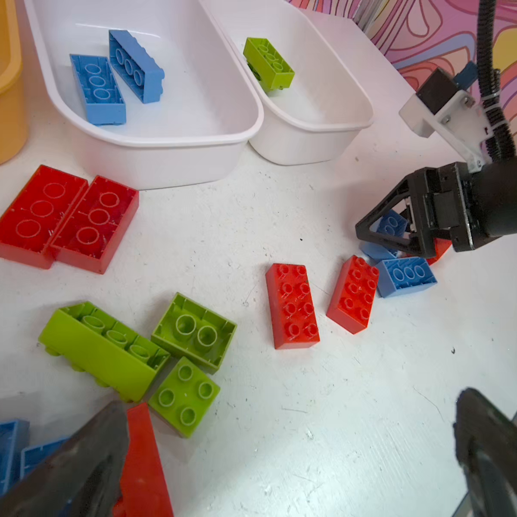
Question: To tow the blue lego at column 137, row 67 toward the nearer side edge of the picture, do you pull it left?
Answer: Yes.

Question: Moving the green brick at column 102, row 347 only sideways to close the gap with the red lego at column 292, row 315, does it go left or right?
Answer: Right.

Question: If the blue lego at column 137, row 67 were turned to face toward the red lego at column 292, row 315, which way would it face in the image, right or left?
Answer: Right.

